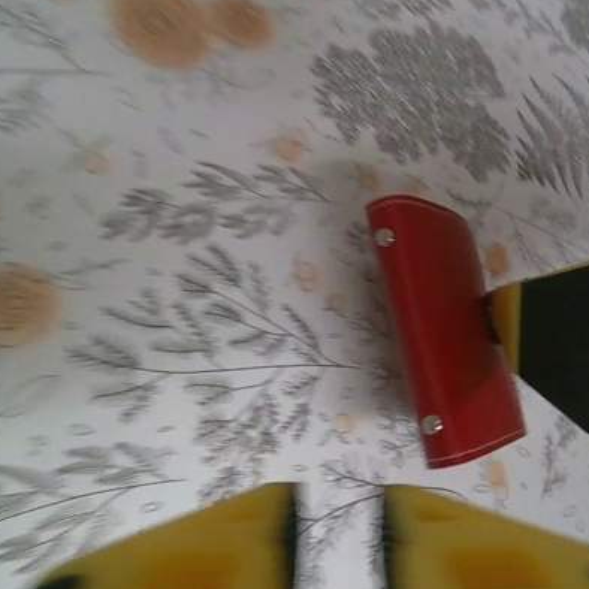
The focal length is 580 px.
Q1. Longest side of the red card holder at (x=459, y=374) — how long?
A1. 10.2 centimeters

